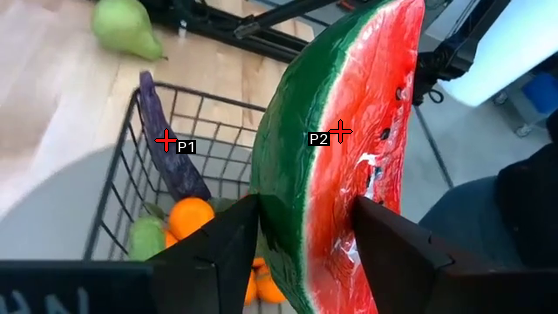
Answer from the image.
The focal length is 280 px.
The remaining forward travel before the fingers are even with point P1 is 176 mm.
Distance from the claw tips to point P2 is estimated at 36 mm.
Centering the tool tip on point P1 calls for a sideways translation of 126 mm left.
